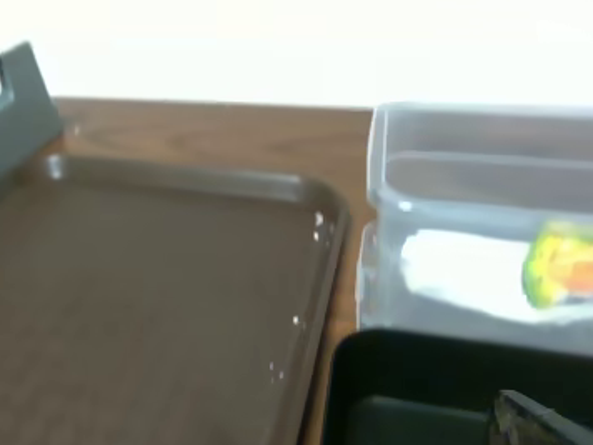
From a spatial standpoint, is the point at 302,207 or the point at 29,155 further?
the point at 29,155

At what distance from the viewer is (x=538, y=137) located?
13.90 inches

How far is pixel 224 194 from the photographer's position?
45.4 centimetres

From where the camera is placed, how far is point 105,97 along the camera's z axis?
2.139 feet

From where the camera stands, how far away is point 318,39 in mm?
583

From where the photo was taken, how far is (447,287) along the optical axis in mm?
333

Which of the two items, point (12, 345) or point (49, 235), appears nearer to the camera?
point (12, 345)

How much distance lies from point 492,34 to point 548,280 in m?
0.315

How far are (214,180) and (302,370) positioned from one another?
212 mm

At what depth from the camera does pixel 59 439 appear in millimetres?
251

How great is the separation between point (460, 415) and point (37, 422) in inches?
8.43

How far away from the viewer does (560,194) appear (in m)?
0.371

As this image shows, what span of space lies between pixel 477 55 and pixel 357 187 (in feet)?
0.692

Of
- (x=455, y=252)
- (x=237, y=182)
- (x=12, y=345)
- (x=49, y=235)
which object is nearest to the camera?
(x=12, y=345)

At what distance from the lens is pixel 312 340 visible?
1.026 ft

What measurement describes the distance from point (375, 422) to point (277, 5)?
1.451 ft

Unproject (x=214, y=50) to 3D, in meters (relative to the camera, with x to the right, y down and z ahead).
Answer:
(-0.094, -0.192, 0.603)

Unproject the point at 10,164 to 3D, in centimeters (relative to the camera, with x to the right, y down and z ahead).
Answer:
(-27.6, -5.7, 48.9)

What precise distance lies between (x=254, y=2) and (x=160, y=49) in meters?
0.121

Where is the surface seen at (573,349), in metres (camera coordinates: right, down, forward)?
(0.145, 0.068, 0.309)

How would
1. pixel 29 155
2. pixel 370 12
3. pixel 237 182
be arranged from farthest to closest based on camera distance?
pixel 370 12 > pixel 29 155 > pixel 237 182

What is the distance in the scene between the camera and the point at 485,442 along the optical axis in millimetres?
267
